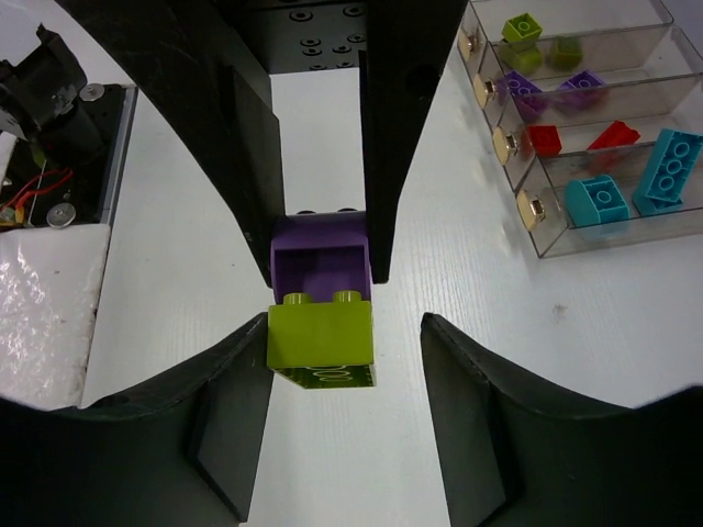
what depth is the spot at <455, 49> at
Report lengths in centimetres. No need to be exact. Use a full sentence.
Along the camera's viewing axis, the spot at <455, 49> is 56 cm out.
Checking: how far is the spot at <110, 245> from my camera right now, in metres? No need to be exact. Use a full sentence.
The distance between the lens and the spot at <110, 245> is 0.44 m.
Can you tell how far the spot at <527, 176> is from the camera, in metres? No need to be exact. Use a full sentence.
The spot at <527, 176> sits 0.43 m from the camera.
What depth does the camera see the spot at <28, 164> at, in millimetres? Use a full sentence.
The spot at <28, 164> sits 486 mm from the camera.
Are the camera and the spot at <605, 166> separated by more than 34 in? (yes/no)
no
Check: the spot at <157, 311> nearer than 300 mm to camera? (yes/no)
no
